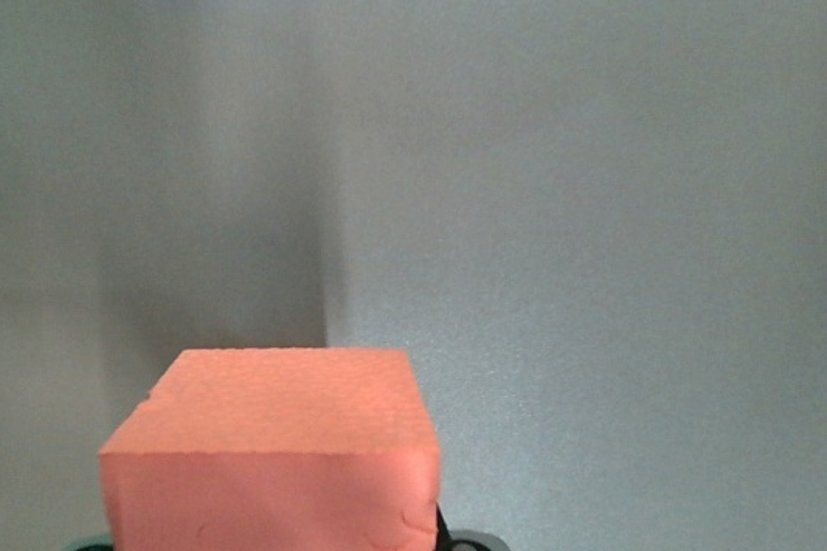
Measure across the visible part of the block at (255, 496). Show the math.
Actual span ≈ 6.1 cm
Edges: (104, 496), (436, 496)
Apparent span = 436 − 104 = 332 px
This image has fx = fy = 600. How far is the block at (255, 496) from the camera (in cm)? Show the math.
Depth = focal length × actual span / apparent span = 600 × 6.1 / 332 = 11.0 cm
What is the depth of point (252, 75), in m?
0.22
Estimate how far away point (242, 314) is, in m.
0.22
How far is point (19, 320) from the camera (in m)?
0.22
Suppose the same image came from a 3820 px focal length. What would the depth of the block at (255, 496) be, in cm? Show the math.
Depth = focal length × actual span / apparent span = 3820 × 6.1 / 332 = 70.2 cm
